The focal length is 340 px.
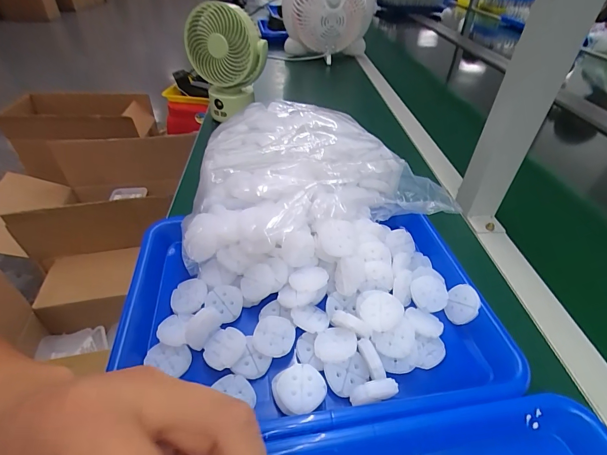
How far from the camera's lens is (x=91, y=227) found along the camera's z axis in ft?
2.885

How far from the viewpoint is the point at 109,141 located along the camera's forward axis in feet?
3.400

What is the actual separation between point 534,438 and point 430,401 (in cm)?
8.1

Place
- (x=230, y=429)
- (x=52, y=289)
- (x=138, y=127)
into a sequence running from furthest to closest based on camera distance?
(x=138, y=127), (x=52, y=289), (x=230, y=429)

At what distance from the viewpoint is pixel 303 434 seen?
232 mm

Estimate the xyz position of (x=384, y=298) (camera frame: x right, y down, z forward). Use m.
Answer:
(0.073, 0.065, 0.307)

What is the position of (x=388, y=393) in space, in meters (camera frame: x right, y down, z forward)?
(0.064, 0.125, 0.254)

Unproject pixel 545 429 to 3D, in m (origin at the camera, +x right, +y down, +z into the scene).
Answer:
(0.179, 0.150, 0.251)

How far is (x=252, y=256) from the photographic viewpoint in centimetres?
34.4

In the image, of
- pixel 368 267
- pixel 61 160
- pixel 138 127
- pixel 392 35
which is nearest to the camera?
pixel 368 267

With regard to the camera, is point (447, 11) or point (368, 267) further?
point (447, 11)

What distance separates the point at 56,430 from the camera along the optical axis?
4.76 inches

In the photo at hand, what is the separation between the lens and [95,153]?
106.1 centimetres

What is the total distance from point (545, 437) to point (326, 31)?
1021 mm

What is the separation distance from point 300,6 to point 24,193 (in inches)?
37.79

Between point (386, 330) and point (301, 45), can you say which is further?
point (301, 45)

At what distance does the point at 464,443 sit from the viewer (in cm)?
24.5

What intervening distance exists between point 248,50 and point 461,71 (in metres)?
2.161

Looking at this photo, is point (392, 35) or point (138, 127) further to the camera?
point (392, 35)

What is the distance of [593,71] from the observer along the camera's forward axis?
1.314 meters

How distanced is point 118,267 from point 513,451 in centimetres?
99.4

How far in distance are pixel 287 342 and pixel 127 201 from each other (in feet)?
2.381

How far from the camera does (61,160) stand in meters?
1.094
